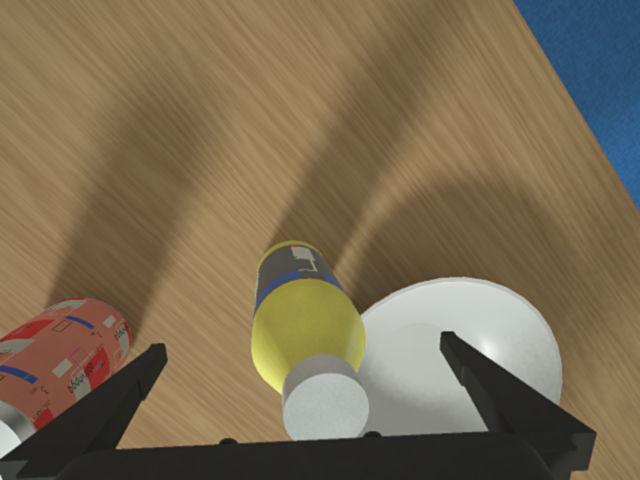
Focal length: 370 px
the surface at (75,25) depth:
23.8 centimetres
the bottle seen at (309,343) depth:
14.7 centimetres
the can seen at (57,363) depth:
19.6 centimetres
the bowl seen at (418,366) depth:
31.7 centimetres
